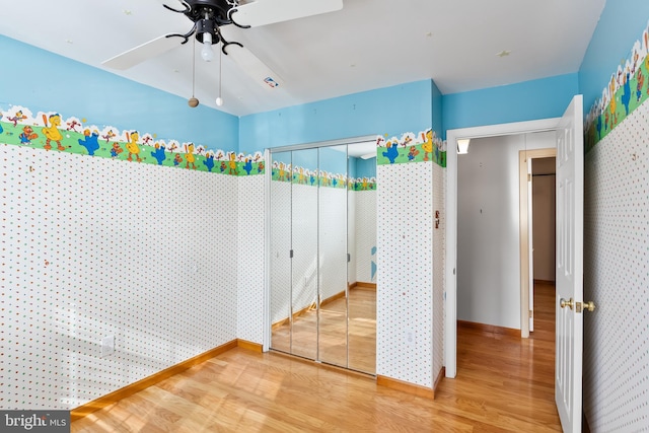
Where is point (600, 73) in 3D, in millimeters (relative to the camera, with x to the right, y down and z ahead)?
(1499, -776, 1701)

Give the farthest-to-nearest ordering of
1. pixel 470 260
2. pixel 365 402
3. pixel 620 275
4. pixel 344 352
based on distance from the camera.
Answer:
pixel 470 260, pixel 344 352, pixel 365 402, pixel 620 275

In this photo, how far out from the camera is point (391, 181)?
8.36 feet

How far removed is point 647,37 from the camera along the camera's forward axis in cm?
112

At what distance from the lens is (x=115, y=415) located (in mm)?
2203

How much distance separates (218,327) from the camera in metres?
3.17

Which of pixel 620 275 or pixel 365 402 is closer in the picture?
pixel 620 275

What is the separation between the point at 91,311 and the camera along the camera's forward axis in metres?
2.22

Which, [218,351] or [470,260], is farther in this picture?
[470,260]

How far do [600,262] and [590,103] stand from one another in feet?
3.20

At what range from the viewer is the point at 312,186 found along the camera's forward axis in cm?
306

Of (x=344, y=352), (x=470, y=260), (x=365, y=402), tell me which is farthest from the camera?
(x=470, y=260)

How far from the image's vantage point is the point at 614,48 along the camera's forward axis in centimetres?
147

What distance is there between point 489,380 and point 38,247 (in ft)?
11.3

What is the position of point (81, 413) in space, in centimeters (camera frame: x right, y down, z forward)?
(-168, 136, 216)

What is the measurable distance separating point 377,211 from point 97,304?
2209 millimetres

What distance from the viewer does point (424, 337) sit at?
2414 millimetres

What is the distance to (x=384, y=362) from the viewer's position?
258 centimetres

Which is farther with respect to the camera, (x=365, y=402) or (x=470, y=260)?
(x=470, y=260)

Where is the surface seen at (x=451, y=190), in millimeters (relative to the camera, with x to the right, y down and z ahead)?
(1089, -226, 2684)

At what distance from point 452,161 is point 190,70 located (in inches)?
87.1

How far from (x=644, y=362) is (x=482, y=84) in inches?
82.1

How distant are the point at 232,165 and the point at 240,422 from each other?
2.31 meters
